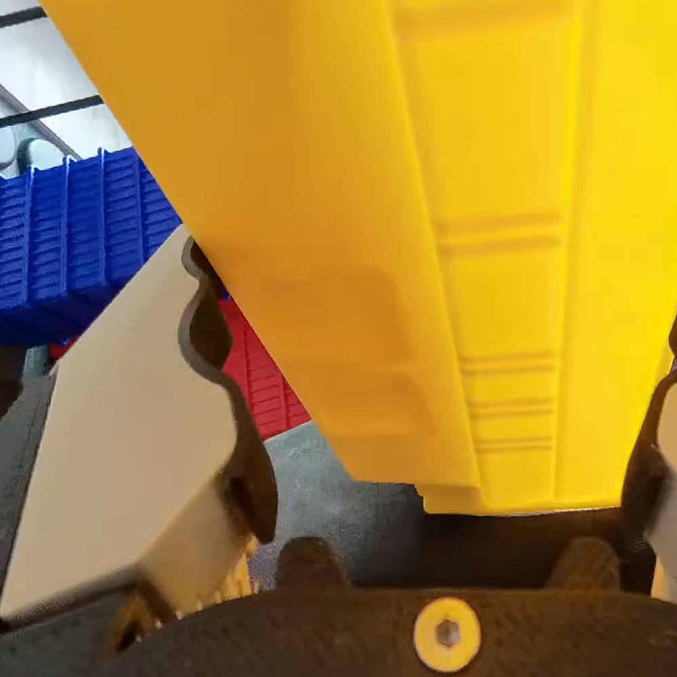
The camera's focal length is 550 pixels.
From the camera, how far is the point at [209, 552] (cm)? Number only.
7.3
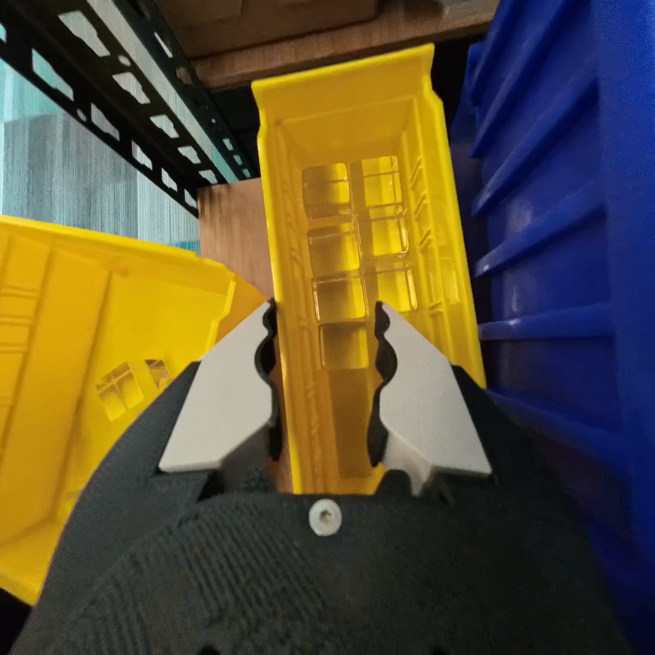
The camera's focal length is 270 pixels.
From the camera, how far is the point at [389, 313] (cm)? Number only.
11.9
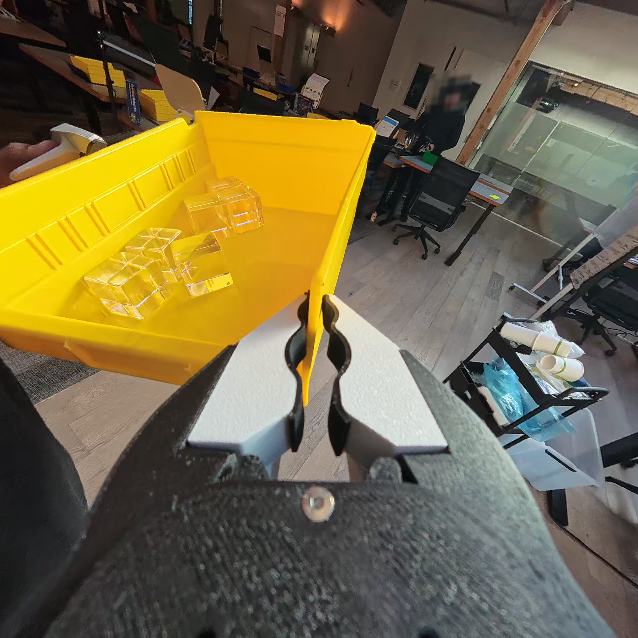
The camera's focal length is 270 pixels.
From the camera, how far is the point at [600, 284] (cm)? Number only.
286.1
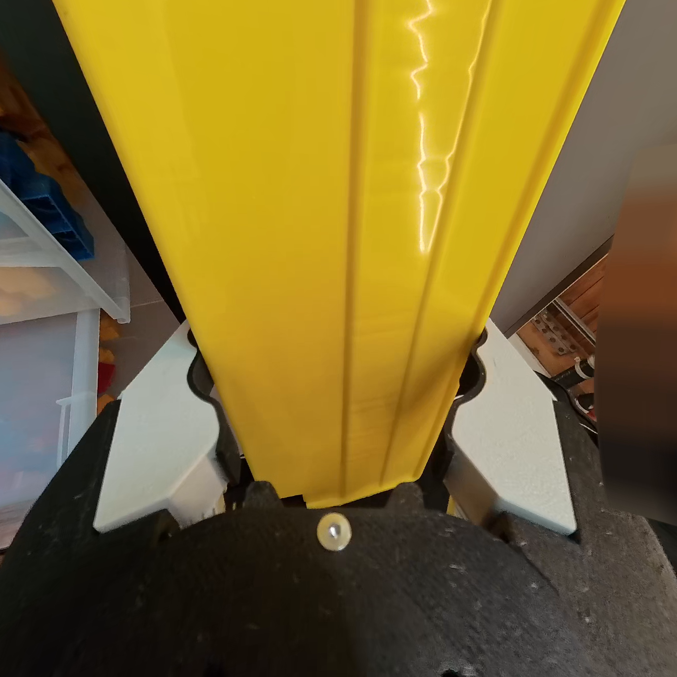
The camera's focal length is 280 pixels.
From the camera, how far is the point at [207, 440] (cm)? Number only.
7.0
